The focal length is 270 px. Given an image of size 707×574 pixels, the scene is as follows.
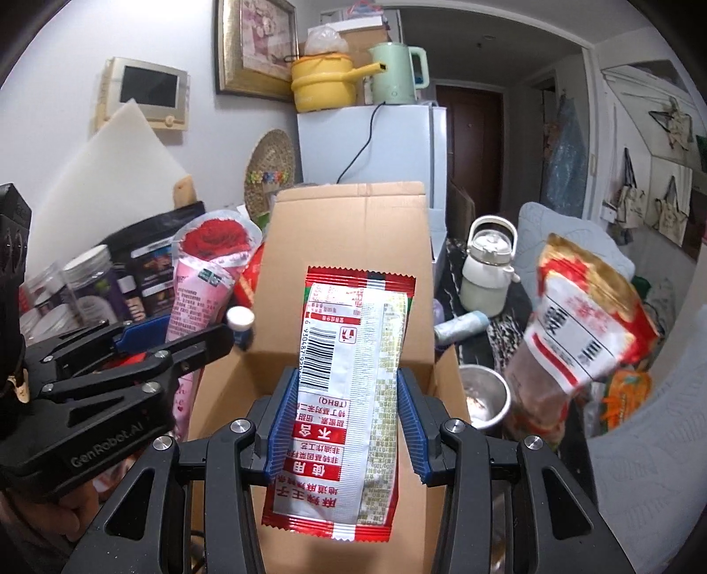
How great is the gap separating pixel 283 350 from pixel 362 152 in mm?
756

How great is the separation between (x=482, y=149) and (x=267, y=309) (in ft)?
12.29

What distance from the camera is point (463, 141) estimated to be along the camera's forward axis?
2915 millimetres

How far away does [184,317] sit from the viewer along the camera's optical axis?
5.45 inches

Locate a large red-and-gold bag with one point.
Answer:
[583, 327]

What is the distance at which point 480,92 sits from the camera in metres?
2.44

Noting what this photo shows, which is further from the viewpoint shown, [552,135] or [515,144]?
[515,144]

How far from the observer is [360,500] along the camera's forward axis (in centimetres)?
9.2

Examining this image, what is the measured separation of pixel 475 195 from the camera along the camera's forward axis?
3.23 metres

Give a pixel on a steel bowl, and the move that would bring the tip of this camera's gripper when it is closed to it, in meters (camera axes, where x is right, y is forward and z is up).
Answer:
(484,395), offset (0.185, 0.194, -0.093)

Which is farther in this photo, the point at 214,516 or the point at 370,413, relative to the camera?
the point at 370,413

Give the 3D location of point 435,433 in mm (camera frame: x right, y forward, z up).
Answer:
(25, 70, -39)

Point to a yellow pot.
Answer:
(325, 82)

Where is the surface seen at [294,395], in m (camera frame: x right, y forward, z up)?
(-0.022, 0.105, -0.038)

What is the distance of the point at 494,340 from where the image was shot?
1.456 ft

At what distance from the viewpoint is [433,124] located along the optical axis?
28.12 inches

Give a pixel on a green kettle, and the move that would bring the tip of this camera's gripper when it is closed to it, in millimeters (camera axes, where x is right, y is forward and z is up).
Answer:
(398, 73), offset (162, 518, 782)

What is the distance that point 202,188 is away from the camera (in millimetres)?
558

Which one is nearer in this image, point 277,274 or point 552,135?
point 277,274

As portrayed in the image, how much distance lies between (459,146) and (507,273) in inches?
135.38

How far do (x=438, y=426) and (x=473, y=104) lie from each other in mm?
3956

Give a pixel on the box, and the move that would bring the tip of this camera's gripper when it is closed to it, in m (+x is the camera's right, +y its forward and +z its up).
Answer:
(349,239), offset (0.001, 0.224, 0.119)

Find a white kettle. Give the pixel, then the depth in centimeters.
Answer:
(488,270), 44.1 centimeters
